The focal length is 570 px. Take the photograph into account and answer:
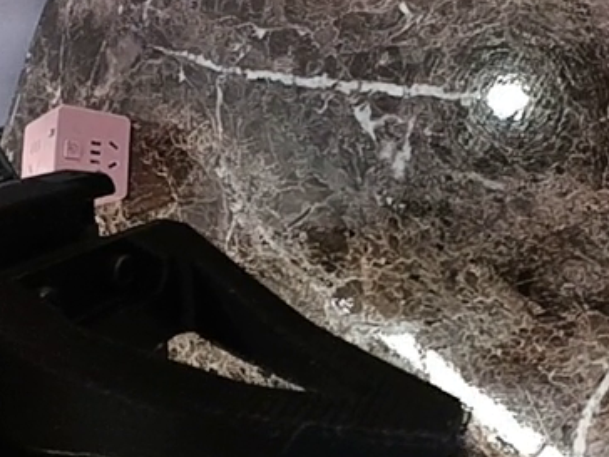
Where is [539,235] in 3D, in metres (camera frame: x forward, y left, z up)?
(0.205, -0.089, -0.001)

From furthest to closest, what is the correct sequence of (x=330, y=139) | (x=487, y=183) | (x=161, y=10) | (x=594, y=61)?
(x=161, y=10), (x=330, y=139), (x=487, y=183), (x=594, y=61)

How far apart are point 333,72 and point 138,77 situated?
0.598ft

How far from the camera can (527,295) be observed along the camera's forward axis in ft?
0.678

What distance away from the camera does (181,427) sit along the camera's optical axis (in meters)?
0.074

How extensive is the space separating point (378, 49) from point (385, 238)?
0.294 ft

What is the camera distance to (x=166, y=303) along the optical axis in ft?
0.395

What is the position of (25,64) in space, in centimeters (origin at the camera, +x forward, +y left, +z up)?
(55.9, 30.2, 18.0)

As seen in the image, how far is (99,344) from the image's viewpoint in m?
0.078

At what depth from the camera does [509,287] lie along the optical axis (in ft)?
0.695

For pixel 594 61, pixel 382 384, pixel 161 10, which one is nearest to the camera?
pixel 382 384

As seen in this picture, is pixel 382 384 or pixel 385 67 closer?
pixel 382 384

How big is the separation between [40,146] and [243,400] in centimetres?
34.5

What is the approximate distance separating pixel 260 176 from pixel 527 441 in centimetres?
18.7

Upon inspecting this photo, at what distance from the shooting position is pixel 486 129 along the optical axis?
0.223 m

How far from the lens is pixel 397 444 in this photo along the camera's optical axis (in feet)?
0.247

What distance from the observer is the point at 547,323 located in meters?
0.200

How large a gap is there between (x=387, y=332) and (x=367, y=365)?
155mm

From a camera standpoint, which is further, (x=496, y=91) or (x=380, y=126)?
(x=380, y=126)

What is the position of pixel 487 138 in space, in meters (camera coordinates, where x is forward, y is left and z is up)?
(0.222, -0.073, 0.038)

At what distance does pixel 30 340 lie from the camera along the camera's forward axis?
0.239ft

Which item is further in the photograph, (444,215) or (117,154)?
(117,154)
